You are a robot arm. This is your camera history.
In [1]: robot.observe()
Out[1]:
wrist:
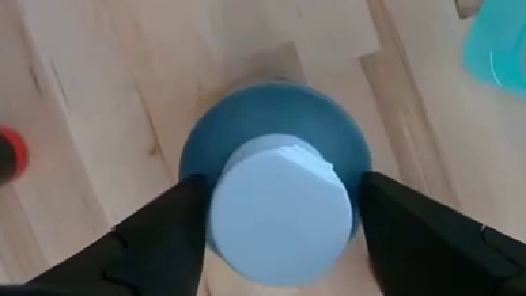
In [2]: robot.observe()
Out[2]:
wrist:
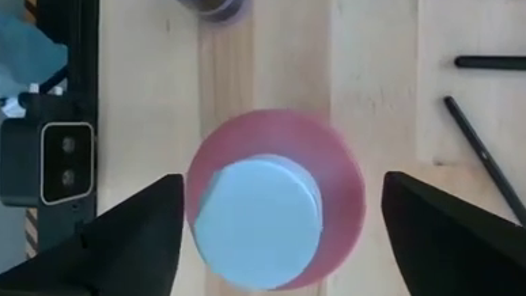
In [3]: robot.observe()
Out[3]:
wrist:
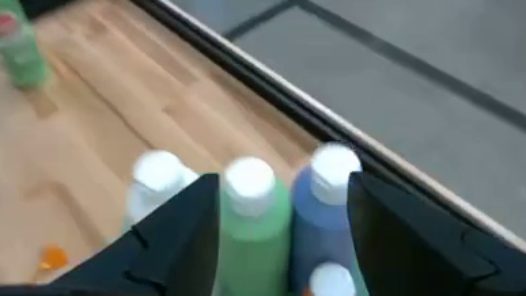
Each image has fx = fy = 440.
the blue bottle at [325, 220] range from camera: 262 millimetres
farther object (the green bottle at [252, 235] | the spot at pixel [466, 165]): the spot at pixel [466, 165]
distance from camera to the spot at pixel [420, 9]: 2080 millimetres
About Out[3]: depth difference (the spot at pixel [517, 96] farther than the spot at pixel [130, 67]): 1126 millimetres
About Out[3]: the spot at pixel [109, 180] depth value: 453 millimetres
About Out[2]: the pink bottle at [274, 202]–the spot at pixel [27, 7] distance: 1322 millimetres
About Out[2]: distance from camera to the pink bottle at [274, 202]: 89 millimetres
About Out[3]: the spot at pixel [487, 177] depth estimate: 1468 millimetres
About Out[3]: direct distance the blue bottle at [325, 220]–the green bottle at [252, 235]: 43 millimetres
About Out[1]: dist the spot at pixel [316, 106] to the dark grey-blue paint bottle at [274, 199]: 35 millimetres
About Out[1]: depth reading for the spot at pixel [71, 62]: 239 millimetres
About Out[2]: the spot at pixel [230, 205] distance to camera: 90 millimetres
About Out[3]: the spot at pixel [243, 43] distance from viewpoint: 1971 millimetres
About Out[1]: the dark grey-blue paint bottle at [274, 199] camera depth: 88 millimetres
